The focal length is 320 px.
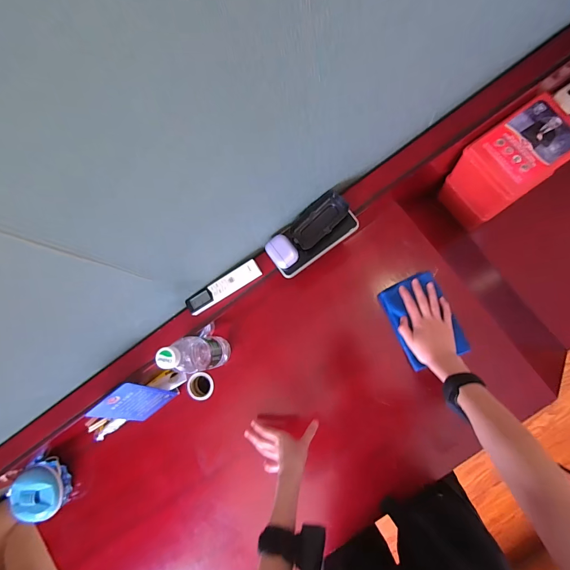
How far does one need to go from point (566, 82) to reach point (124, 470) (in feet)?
4.14

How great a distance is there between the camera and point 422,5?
1.778ft

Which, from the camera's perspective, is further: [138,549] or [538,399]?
[138,549]

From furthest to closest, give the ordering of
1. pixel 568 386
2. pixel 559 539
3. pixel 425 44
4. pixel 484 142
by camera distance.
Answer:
1. pixel 568 386
2. pixel 484 142
3. pixel 425 44
4. pixel 559 539

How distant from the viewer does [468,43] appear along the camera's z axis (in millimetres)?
549

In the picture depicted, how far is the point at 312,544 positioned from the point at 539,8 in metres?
0.88

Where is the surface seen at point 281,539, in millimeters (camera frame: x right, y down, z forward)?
(-6, 361, 426)

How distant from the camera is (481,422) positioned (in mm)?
431

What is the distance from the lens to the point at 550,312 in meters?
1.21

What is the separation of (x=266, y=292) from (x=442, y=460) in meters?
0.50

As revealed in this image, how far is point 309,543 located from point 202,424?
34.0cm

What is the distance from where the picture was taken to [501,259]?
1.35 meters

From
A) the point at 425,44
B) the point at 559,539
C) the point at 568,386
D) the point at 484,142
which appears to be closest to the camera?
the point at 559,539

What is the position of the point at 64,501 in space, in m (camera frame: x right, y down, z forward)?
(-0.482, 0.476, 0.681)

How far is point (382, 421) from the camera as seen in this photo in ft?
2.24

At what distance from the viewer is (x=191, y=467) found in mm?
673

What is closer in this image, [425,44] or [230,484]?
[425,44]

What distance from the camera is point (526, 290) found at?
1274 millimetres

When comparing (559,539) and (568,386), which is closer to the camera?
(559,539)

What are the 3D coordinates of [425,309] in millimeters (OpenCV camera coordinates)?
(281, 52, 623)

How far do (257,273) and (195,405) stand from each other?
13.17 inches

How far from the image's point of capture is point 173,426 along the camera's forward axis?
0.69m

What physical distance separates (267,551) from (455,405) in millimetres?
354
